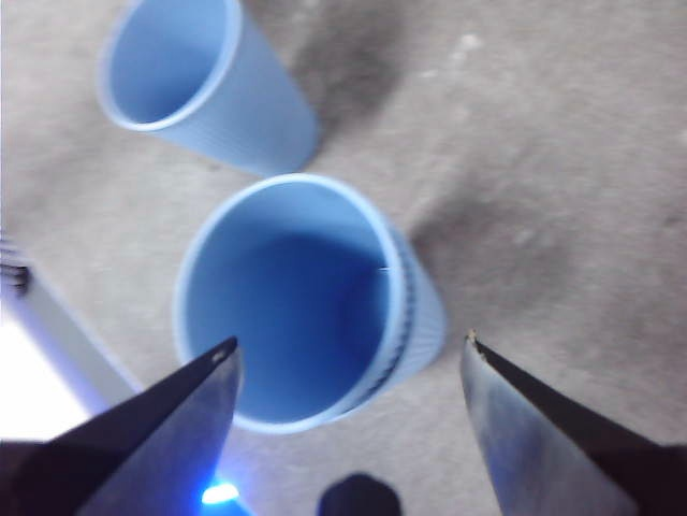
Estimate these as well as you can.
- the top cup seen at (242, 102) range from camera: 23.5 cm.
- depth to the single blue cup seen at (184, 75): 28.1 cm.
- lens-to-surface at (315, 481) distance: 27.0 cm.
